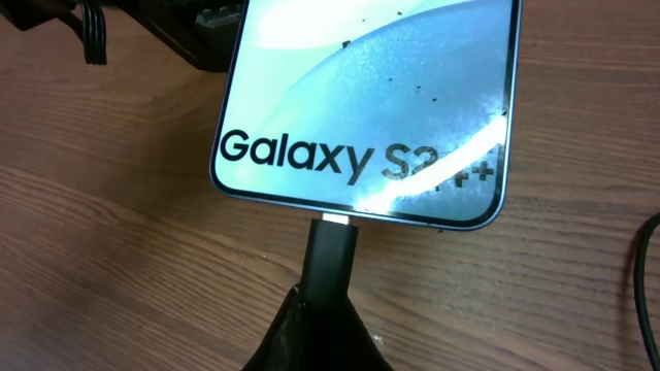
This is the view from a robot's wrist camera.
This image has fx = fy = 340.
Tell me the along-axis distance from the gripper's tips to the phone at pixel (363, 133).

approximately 0.8 cm

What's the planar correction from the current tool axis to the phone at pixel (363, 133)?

0.9 cm to the right / 4.8 cm up

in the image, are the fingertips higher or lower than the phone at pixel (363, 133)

lower

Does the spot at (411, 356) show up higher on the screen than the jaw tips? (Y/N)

N

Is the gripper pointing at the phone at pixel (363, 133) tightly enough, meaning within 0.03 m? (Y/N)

N

